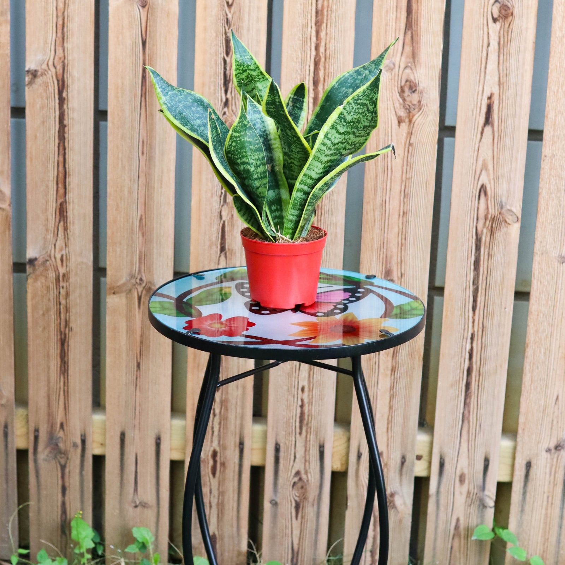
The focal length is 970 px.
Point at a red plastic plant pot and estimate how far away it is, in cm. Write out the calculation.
Pixel: (284, 271)
Endpoints: (247, 272), (319, 271)
Span in the image = √((319 - 247)² + (272 - 271)²) = 72 px
True span ≈ 8.7 cm
Depth = focal length · true span / span in the image = 970 · 8.7 / 72 = 117.2 cm
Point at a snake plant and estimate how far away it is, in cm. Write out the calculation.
Pixel: (279, 140)
Endpoints: (182, 137), (391, 145)
Span in the image = √((391 - 182)² + (145 - 137)²) = 209 px
True span ≈ 25.0 cm
Depth = focal length · true span / span in the image = 970 · 25.0 / 209 = 116.0 cm
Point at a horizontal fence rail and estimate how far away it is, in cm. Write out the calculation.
Pixel: (259, 442)
Endpoints: (15, 428), (513, 459)
Span in the image = √((513 - 15)² + (459 - 428)²) = 499 px
True span ≈ 80.6 cm
Depth = focal length · true span / span in the image = 970 · 80.6 / 499 = 156.7 cm
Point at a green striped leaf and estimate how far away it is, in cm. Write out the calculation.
Pixel: (335, 146)
Endpoints: (283, 234), (380, 73)
Span in the image = √((380 - 283)² + (234 - 73)²) = 188 px
True span ≈ 22.0 cm
Depth = focal length · true span / span in the image = 970 · 22.0 / 188 = 113.5 cm
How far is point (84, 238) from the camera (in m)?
1.51
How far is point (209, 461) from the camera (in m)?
1.56
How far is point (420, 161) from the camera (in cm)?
143.0
